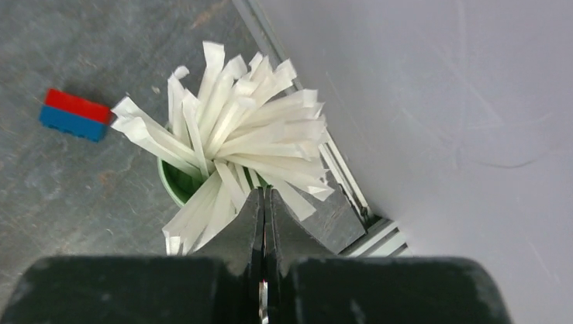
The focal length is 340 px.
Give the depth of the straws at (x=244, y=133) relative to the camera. about 0.280 m
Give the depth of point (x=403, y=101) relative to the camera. about 0.343 m
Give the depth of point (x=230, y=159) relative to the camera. about 0.297 m
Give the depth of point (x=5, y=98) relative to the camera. about 0.365 m
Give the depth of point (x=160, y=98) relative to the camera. about 0.418 m
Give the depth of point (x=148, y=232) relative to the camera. about 0.416 m
